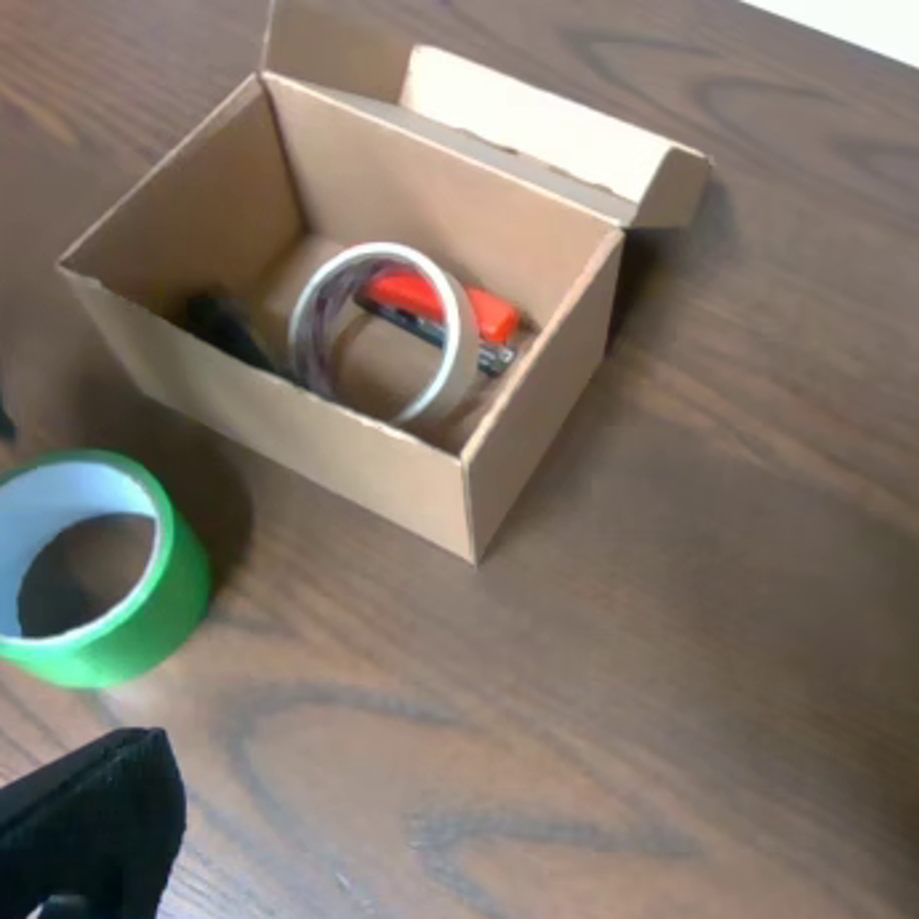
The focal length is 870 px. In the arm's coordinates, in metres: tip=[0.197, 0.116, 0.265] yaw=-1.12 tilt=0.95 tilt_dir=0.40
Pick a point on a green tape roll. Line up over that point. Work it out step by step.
Green tape roll: at (67, 488)
Going straight down, the gripper lands at: (541, 916)
Error right in the image ≈ -0.209 m
Error up in the image ≈ 0.161 m
Image right, in the arm's axes = (cos(yaw), sin(yaw)) = (cos(-1.12), sin(-1.12)) = (0.436, -0.900)
Image up, in the arm's axes = (-sin(yaw), cos(yaw)) = (0.900, 0.436)
Move = error right · image right + error up · image up = -0.209 · (0.436, -0.900) + 0.161 · (0.900, 0.436) = (0.054, 0.258) m
Goal = tip + move = (0.197, 0.116) + (0.054, 0.258) = (0.251, 0.374) m
Length of the move = √(0.054² + 0.258²) = 0.264 m
Already lined up (within 0.02 m)? 0.264 ≥ 0.02, so no
